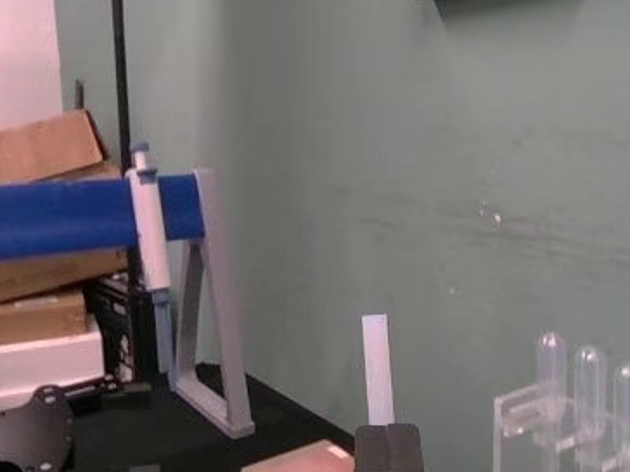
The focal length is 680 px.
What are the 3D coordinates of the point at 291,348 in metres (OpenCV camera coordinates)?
(-0.044, 0.216, 1.336)

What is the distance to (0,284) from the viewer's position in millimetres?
1779

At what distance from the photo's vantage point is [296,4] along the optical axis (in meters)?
1.166

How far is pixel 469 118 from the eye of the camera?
2.853 feet

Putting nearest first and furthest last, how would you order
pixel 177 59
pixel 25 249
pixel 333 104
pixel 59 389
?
pixel 59 389
pixel 25 249
pixel 333 104
pixel 177 59

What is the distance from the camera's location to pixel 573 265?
77.1 centimetres

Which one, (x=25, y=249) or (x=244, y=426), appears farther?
(x=244, y=426)

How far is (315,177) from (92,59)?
133.3 centimetres

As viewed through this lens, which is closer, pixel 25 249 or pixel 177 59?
pixel 25 249

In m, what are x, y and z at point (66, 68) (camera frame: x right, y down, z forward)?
(-0.887, -0.603, 2.440)

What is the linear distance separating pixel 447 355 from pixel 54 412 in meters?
0.624

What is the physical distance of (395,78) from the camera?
98.0 centimetres

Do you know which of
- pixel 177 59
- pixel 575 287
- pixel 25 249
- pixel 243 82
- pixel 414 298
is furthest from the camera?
pixel 177 59

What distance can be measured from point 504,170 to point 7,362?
134.2 cm

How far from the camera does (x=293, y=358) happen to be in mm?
1342

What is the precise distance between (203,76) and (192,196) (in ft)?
2.808

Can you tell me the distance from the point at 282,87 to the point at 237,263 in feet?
1.398

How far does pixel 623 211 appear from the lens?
0.707m

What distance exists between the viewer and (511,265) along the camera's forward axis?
84.9 cm

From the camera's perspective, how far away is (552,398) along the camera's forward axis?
0.321 metres

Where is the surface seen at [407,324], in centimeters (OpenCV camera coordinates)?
(14.0, 13.2, 103.3)

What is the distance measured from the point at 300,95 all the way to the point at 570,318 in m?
0.624

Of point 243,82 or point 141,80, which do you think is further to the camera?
point 141,80
